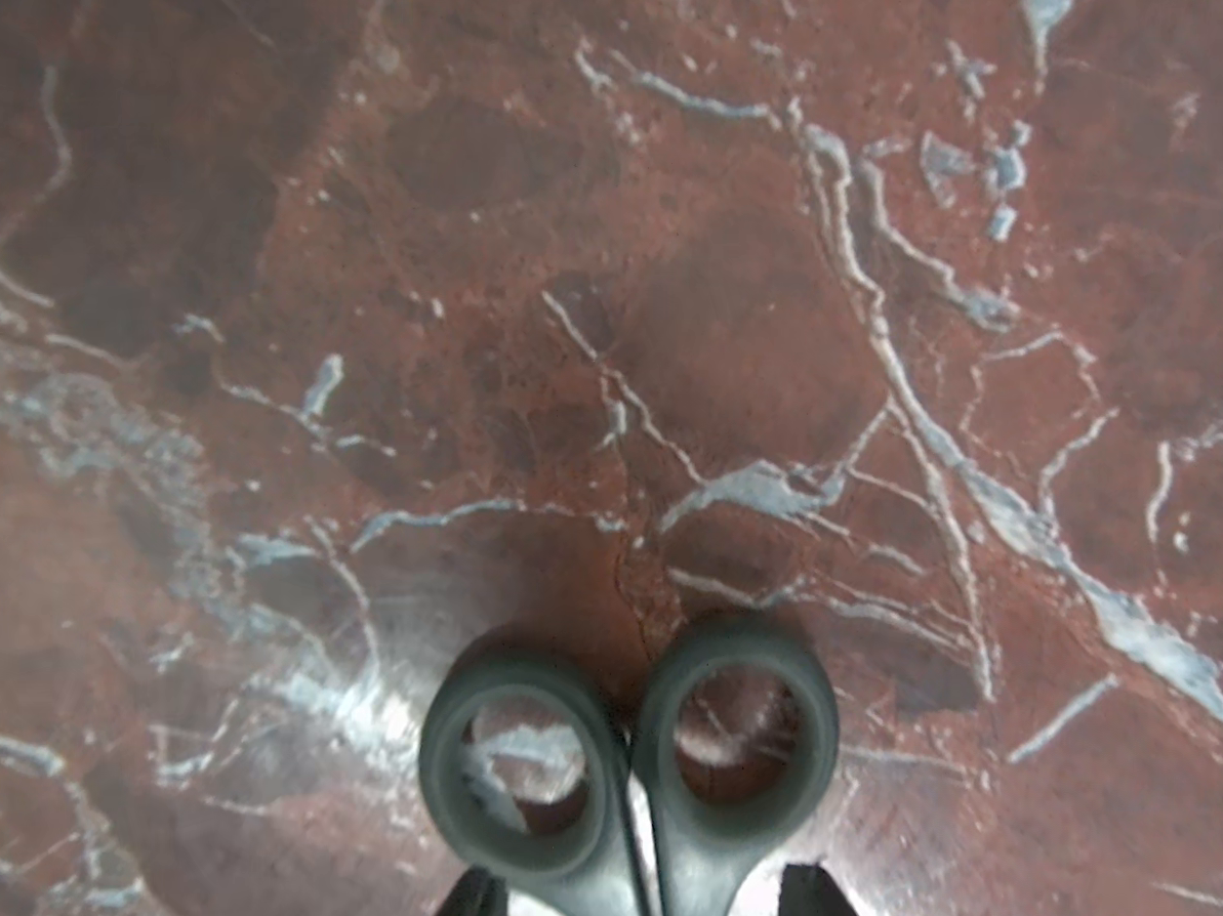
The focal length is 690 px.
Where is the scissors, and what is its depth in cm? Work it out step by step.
Pixel: (577, 869)
Opposite edges: (419, 775), (743, 882)
Apparent size = sqrt((743 - 419)**2 + (882 - 775)**2) = 341 px
True size ~ 5.2 cm
Depth = focal length * true size / apparent size = 690 * 5.2 / 341 = 10.5 cm
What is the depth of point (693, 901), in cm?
10.5
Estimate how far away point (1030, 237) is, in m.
0.101
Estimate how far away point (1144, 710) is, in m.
0.116
